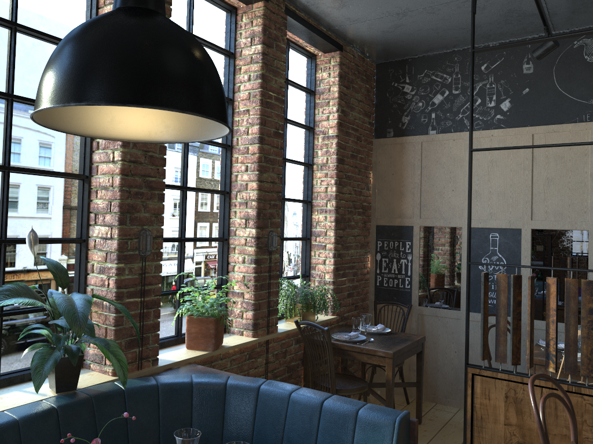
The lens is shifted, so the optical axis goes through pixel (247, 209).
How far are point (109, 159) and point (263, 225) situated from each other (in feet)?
4.37

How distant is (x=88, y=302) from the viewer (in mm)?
2165

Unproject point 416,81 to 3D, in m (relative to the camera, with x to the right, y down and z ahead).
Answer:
(1.65, -1.25, 5.01)

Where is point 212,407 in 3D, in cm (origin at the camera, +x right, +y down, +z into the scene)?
(-17, 97, 250)

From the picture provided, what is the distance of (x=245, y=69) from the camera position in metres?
3.69

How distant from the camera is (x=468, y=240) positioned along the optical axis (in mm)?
2978

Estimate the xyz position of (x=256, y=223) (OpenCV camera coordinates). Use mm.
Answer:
(62, 103, 3582)

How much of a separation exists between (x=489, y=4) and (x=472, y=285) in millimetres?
2365

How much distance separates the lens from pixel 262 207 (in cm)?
362

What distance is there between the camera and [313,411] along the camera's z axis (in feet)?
7.58

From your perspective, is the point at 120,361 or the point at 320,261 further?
the point at 320,261

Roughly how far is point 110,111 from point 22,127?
1.10m

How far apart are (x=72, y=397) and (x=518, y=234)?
3.83 meters

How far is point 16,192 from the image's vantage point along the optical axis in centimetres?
245

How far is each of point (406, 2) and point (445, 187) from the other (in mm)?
1783

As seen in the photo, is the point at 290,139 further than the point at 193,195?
Yes

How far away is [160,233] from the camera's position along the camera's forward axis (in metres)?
2.82

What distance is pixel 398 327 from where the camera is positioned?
499cm

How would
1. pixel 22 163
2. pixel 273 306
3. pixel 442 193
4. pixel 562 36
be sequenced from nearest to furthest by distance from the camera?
pixel 22 163 < pixel 562 36 < pixel 273 306 < pixel 442 193

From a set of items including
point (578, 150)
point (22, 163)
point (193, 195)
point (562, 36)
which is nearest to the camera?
point (22, 163)

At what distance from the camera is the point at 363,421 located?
2.17 m

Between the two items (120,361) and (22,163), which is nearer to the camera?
(120,361)

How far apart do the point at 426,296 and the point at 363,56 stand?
2408mm
